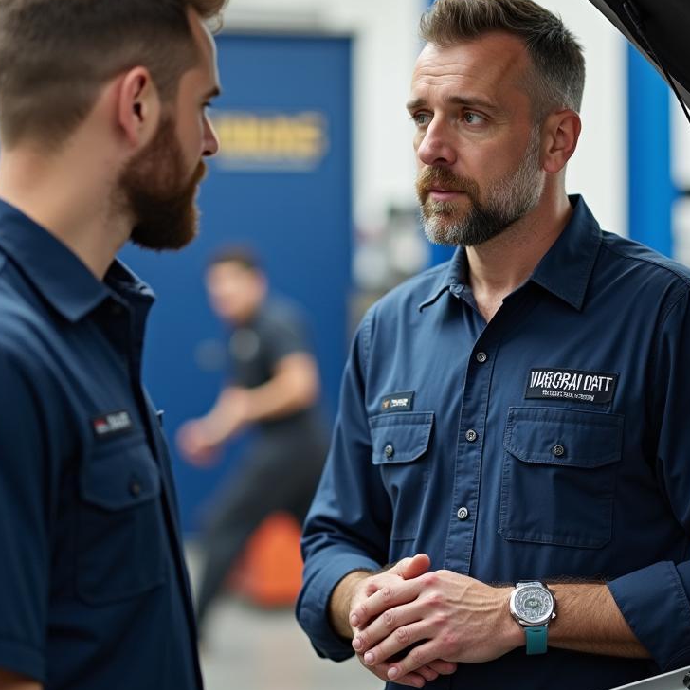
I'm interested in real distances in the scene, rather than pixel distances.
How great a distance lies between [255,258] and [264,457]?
1591 millimetres

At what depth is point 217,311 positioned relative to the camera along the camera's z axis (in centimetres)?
780

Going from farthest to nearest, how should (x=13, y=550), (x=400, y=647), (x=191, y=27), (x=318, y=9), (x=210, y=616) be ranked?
(x=318, y=9) → (x=210, y=616) → (x=400, y=647) → (x=191, y=27) → (x=13, y=550)

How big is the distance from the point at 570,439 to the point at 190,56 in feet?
2.37

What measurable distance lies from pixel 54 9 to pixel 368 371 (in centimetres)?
90

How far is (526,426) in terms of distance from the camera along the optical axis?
1.75m

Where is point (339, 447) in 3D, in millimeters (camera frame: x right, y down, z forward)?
(-8, 151, 1995)

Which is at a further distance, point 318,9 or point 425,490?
point 318,9

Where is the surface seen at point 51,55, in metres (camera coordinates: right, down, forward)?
(-0.27, -0.26, 1.22)

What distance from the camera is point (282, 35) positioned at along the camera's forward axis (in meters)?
7.66

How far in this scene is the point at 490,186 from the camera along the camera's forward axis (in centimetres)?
183

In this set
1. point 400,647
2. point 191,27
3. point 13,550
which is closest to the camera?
point 13,550

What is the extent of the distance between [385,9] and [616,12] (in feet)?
23.8

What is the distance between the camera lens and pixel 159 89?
4.14ft

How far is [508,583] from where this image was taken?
5.65 feet

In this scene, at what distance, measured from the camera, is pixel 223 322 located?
25.6ft

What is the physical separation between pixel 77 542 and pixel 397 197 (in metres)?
7.30

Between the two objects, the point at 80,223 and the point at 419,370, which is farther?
the point at 419,370

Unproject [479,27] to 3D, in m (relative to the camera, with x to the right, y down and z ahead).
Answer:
(0.18, -0.44, 1.85)

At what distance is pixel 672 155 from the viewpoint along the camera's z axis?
413 centimetres

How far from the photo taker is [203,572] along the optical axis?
5.89m

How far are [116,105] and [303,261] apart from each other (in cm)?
660

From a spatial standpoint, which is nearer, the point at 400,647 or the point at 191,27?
the point at 191,27
